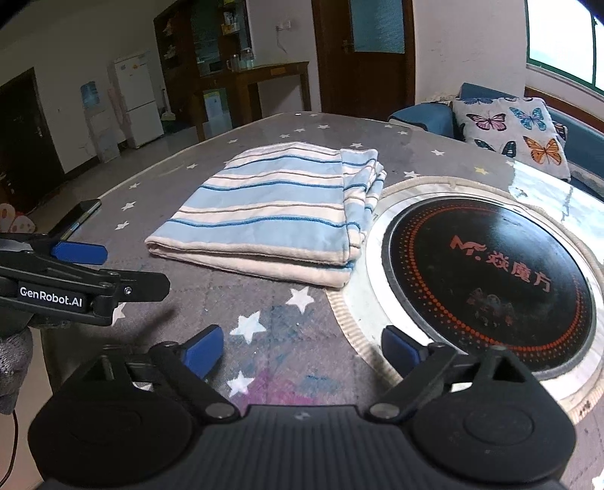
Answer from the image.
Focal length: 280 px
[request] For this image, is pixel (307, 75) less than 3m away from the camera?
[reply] Yes.
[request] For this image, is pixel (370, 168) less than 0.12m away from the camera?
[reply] No.
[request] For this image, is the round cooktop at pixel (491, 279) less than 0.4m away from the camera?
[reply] Yes.
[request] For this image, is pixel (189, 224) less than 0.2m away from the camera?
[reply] No.
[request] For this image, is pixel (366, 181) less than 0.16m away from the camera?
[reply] No.
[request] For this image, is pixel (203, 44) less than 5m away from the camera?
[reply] Yes.
